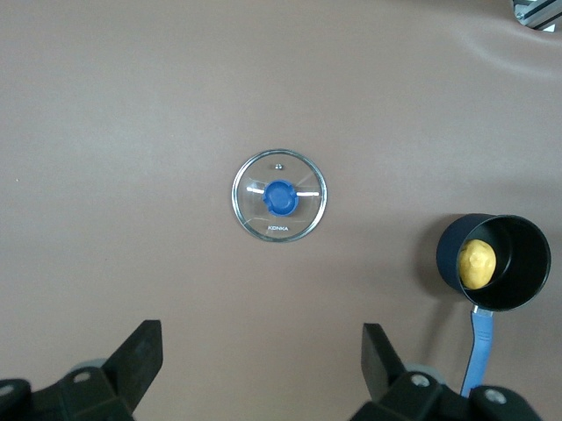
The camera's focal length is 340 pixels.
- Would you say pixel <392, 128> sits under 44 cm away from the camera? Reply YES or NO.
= NO.
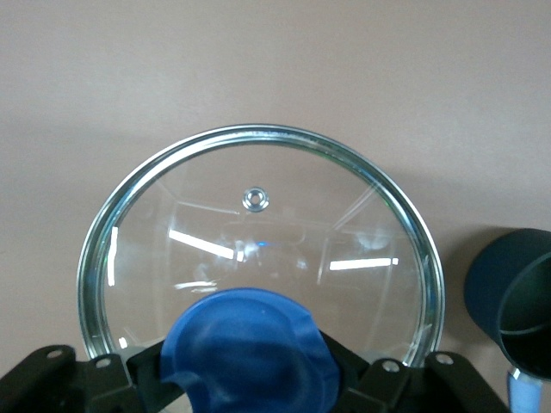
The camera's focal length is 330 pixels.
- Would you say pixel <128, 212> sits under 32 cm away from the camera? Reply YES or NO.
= YES.
